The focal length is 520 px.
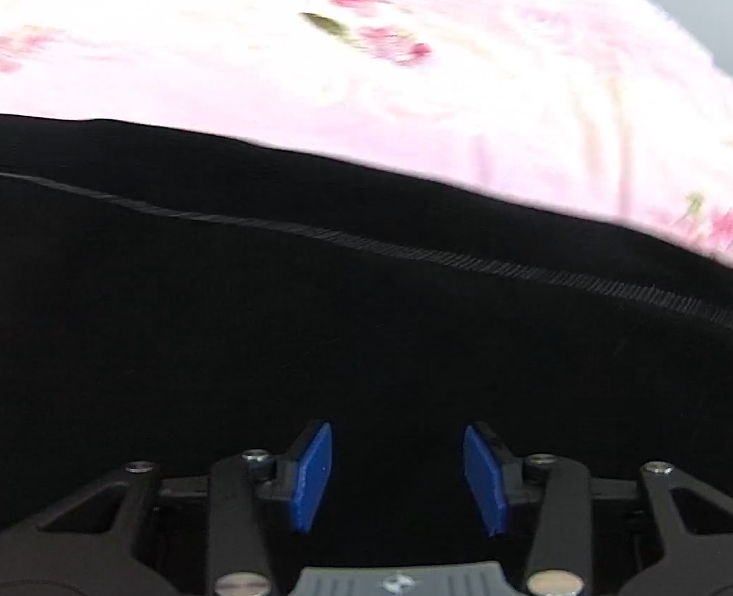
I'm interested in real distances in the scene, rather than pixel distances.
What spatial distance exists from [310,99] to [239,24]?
0.120 metres

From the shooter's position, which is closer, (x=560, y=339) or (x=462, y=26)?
(x=560, y=339)

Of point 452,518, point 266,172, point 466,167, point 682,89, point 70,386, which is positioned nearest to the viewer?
point 452,518

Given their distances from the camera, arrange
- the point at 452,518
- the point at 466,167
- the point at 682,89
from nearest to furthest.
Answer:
the point at 452,518, the point at 466,167, the point at 682,89

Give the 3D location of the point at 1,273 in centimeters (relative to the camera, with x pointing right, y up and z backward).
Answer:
(-17.5, 1.2, -21.1)

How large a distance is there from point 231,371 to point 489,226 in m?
0.130

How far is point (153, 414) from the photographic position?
0.599 feet

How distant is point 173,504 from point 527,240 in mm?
197

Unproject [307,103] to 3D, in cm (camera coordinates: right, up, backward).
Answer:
(-3.8, 12.1, -31.7)

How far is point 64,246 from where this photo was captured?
221 millimetres

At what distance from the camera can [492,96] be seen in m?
0.347

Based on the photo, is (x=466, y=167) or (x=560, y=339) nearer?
(x=560, y=339)

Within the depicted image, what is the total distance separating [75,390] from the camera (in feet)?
0.603

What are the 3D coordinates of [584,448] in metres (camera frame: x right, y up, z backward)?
(0.081, -0.056, -0.183)

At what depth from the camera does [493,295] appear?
8.38 inches

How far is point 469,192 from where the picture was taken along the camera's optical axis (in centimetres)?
25.1

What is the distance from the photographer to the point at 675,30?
489 millimetres

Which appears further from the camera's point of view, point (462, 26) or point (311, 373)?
point (462, 26)

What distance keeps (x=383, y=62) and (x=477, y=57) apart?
0.078m

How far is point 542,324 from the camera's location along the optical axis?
209 millimetres

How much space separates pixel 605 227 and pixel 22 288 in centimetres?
28.2

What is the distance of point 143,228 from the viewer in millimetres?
227
